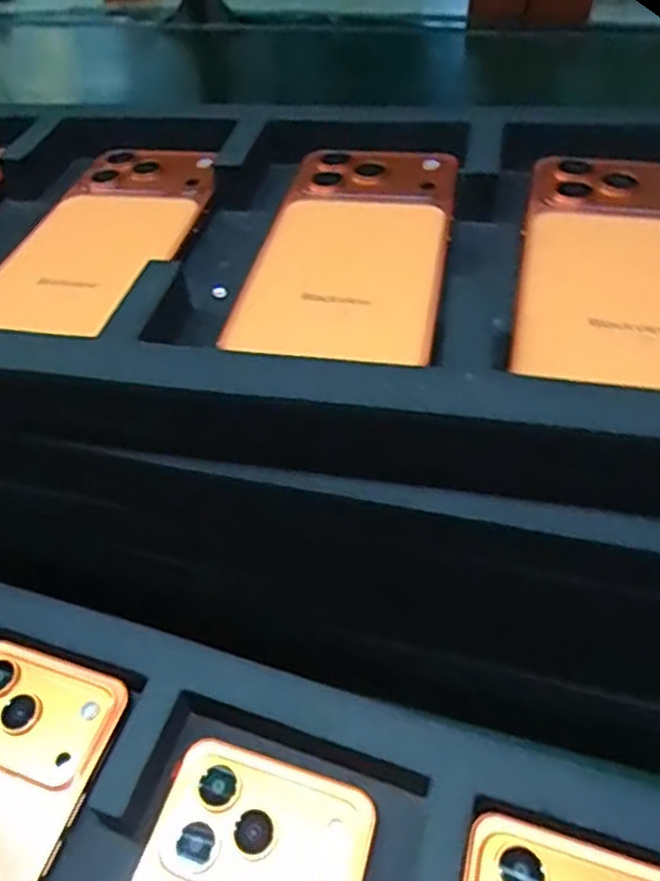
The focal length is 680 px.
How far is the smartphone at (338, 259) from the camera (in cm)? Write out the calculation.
Opposite edges: (221, 328), (436, 327)
Real size across the view ≈ 9.0 cm
Size in the image = √((436 - 221)² + (328 - 327)²) = 215 px
Depth = focal length × real size / size in the image = 680 × 9.0 / 215 = 28.5 cm
